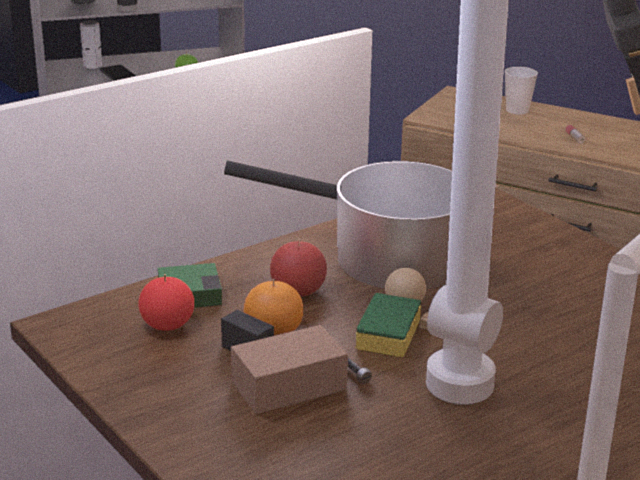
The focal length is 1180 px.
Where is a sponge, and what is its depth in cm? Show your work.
Position in the image: (388, 325)
Edge pixels: (361, 319), (415, 329)
Size in the image = √((415 − 361)² + (329 − 319)²) = 55 px
Actual size ≈ 7.3 cm
Distance = focal length × actual size ÷ size in the image = 1180 × 7.3 ÷ 55 = 156.6 cm
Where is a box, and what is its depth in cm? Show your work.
Position in the image: (289, 368)
Edge pixels: (233, 382), (347, 354)
Size in the image = √((347 − 233)² + (382 − 354)²) = 117 px
Actual size ≈ 14.5 cm
Distance = focal length × actual size ÷ size in the image = 1180 × 14.5 ÷ 117 = 146.2 cm
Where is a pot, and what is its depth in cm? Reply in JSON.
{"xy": [376, 235], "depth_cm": 164.9}
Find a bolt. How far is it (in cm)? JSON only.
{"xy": [360, 372], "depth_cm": 146.1}
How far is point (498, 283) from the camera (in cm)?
170.1
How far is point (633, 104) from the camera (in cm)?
173.0
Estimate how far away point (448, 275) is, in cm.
138.5
